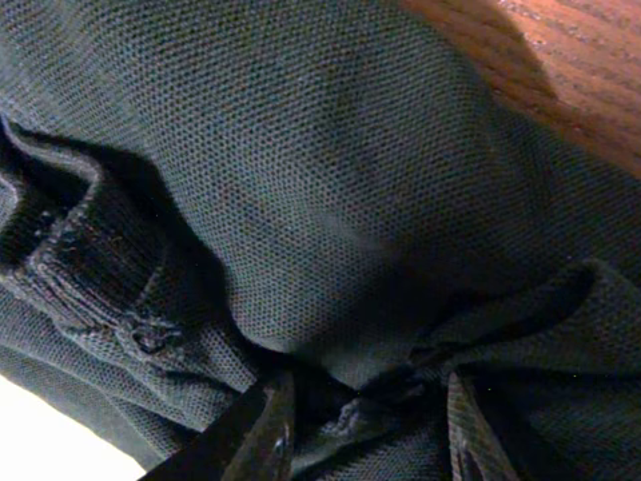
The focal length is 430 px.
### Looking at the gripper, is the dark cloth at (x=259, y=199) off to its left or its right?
Easy: left.

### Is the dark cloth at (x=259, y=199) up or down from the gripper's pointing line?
It's up in the gripper's frame.

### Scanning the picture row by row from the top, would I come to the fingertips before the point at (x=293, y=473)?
Yes.

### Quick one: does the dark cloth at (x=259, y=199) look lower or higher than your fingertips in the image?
In the image, the dark cloth at (x=259, y=199) appears higher than the fingertips.

